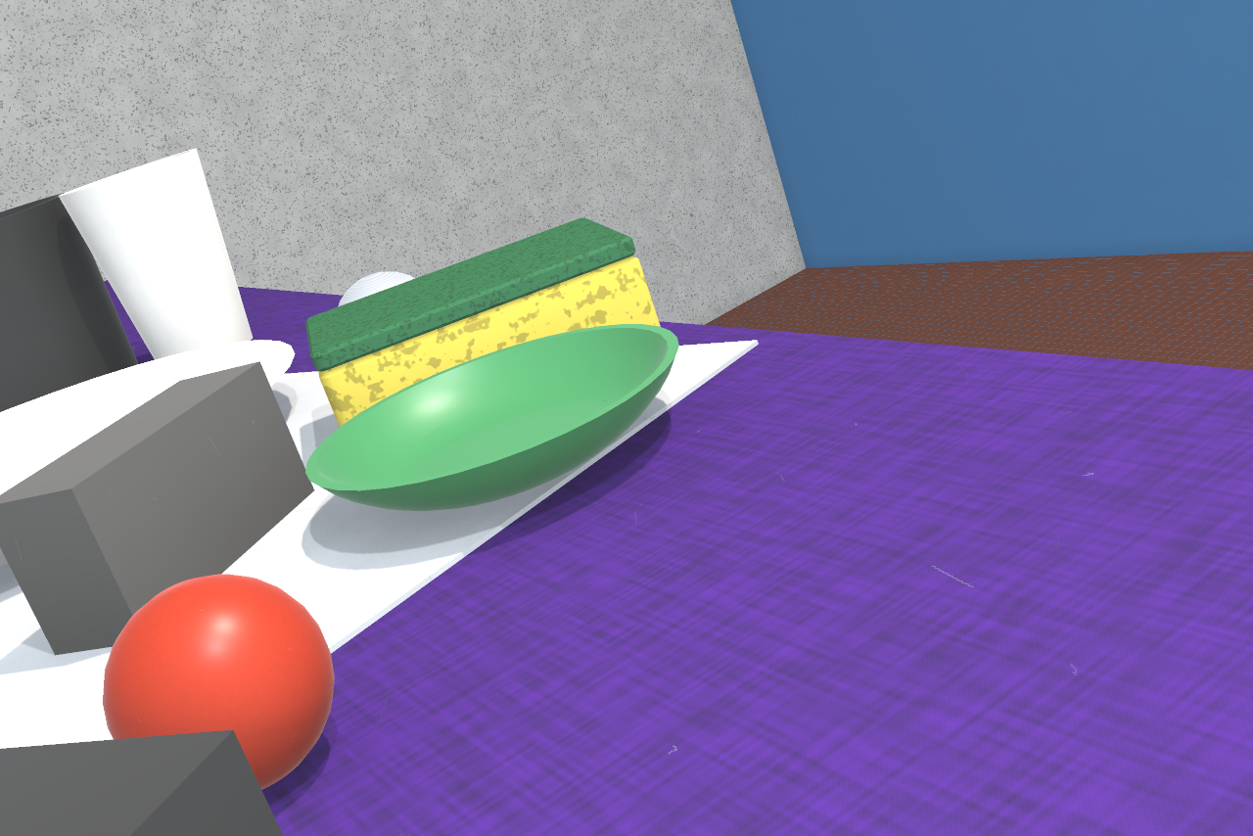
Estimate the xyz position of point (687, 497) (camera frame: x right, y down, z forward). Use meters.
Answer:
(0.014, 0.018, 0.310)

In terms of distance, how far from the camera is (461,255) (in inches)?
139.66

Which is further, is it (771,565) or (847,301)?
(847,301)

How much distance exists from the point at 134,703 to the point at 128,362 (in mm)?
510

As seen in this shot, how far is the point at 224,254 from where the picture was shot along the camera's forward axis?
673 mm

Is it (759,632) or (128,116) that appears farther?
(128,116)

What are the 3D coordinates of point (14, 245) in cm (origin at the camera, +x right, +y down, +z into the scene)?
(-28.7, -8.1, 63.2)

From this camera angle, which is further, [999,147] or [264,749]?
[999,147]

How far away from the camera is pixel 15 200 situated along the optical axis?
2.87 metres

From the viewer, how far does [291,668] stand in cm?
23.1

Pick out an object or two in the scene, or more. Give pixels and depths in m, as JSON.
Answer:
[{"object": "ball", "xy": [223, 671], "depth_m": 0.225}, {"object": "cup", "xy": [163, 254], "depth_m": 0.645}]

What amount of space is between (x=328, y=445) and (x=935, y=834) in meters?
0.24

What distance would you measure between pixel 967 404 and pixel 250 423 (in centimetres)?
19.8

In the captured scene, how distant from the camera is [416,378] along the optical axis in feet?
1.35

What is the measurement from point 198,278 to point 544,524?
39.4 centimetres

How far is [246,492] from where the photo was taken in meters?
0.37

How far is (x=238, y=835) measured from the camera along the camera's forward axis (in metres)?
0.17

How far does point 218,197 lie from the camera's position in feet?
10.30
